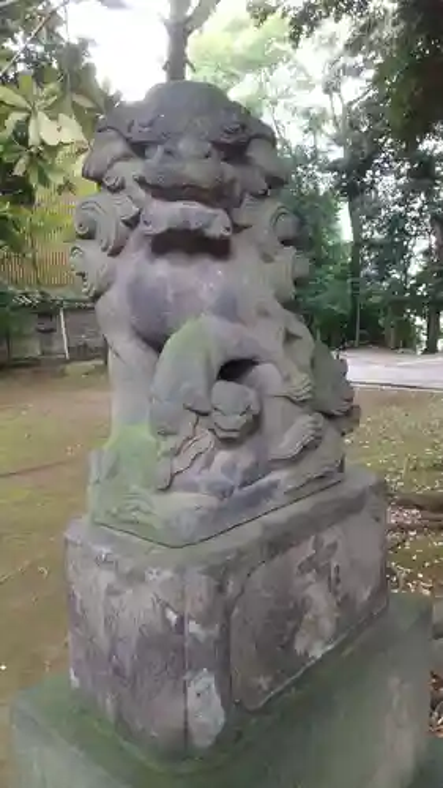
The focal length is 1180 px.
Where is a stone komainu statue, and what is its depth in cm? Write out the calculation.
Pixel: (202, 322)
Endpoints: (174, 82), (227, 527)
Apparent size = √((227 - 174)² + (527 - 82)²) = 448 px
True size ≈ 85.0 cm
Depth = focal length × true size / apparent size = 1180 × 85.0 / 448 = 223.9 cm
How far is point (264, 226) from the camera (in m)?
2.322
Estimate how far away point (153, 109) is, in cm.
218.0
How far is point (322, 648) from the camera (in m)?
2.349
